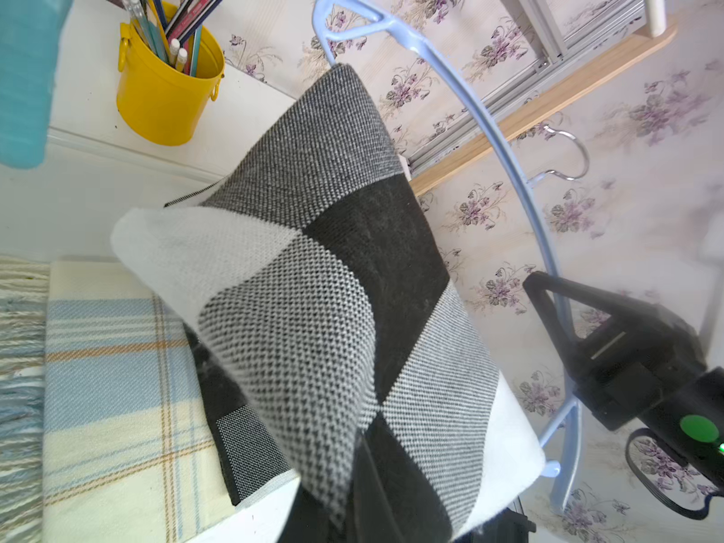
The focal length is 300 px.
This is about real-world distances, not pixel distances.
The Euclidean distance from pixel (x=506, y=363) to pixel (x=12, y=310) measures 34 inches.
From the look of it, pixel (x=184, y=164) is 16 inches from the camera.
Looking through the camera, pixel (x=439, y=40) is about 25 inches away.
